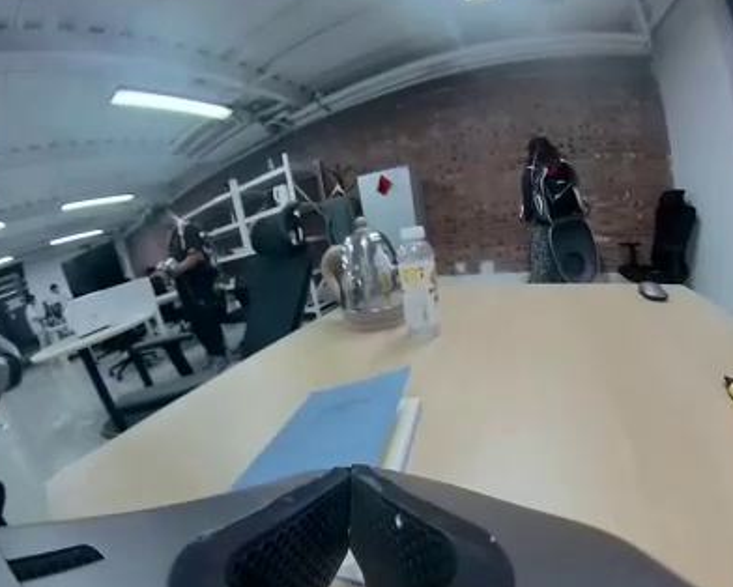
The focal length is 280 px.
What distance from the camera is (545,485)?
0.570 feet

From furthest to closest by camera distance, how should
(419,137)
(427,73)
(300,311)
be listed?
1. (419,137)
2. (427,73)
3. (300,311)

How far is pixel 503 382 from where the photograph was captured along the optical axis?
0.33 m

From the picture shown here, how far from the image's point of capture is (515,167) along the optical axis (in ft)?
8.75

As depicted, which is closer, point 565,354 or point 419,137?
point 565,354

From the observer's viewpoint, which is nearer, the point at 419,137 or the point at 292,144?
the point at 419,137

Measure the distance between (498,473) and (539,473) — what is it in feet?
0.12

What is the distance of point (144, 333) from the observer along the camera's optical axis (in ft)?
9.30

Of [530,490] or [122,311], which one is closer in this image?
[530,490]

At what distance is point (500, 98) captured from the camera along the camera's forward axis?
2.54 meters

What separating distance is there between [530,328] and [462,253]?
9.275 ft

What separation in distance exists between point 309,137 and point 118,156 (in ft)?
8.79

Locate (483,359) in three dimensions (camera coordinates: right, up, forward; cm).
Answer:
(17.4, -9.5, 39.5)

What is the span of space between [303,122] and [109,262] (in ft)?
10.73

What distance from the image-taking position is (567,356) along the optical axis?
359 mm

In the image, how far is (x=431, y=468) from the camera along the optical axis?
0.22 metres

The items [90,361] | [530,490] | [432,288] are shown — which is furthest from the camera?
[90,361]

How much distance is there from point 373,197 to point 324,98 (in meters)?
1.46

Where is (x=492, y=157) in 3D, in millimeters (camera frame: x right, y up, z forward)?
(1312, 1430, 2748)

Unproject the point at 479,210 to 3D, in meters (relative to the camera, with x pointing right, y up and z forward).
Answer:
(1.216, 0.911, 2.948)

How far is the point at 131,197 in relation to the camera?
4005mm

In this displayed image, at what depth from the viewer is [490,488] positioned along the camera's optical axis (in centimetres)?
18.3

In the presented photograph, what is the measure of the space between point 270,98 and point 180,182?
2.45 meters
